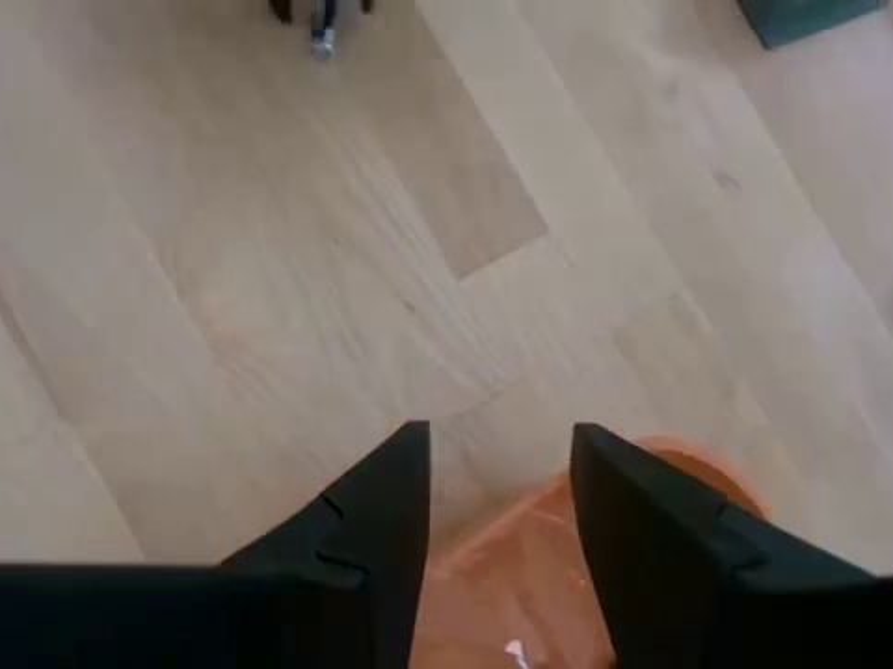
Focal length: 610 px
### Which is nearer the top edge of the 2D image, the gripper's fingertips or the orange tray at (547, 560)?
The gripper's fingertips are nearer the top of the 2D image than the orange tray at (547, 560).

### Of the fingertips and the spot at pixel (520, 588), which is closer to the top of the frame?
The fingertips are nearer the top of the frame than the spot at pixel (520, 588).

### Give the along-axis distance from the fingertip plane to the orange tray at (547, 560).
Close to 3.4in.

